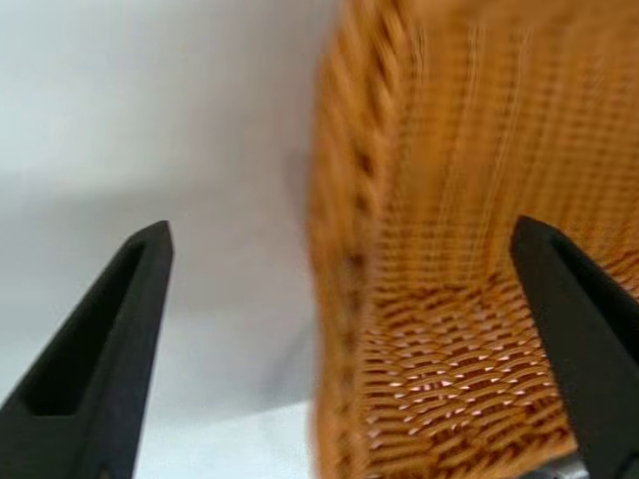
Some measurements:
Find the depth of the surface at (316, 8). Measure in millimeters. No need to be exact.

Depth: 207 millimetres.

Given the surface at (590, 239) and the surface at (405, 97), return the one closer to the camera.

Going with the surface at (405, 97).

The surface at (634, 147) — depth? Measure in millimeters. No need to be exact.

Estimated at 291 millimetres.

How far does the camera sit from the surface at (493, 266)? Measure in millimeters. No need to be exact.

Approximately 279 millimetres.

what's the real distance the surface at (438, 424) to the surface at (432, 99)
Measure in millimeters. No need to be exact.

It comes to 132 millimetres.

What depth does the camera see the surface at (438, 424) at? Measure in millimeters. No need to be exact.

224 millimetres.

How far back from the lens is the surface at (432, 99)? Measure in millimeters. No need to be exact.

231 millimetres, roughly.

